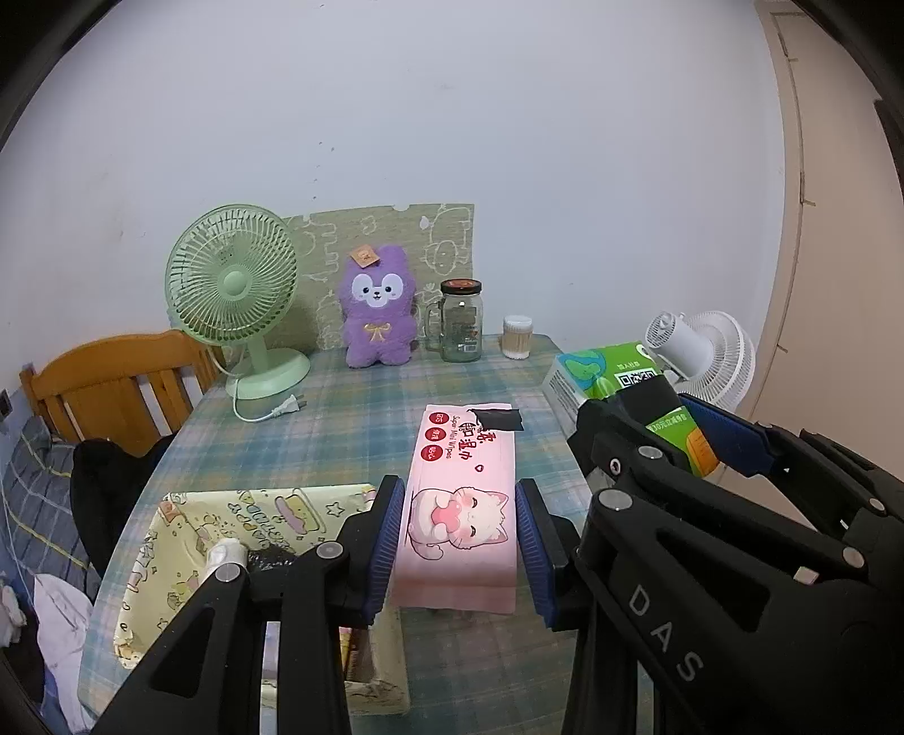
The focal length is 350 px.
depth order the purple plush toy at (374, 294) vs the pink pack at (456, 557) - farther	the purple plush toy
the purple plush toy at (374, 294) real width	12.6 cm
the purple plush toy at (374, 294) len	17.8 cm
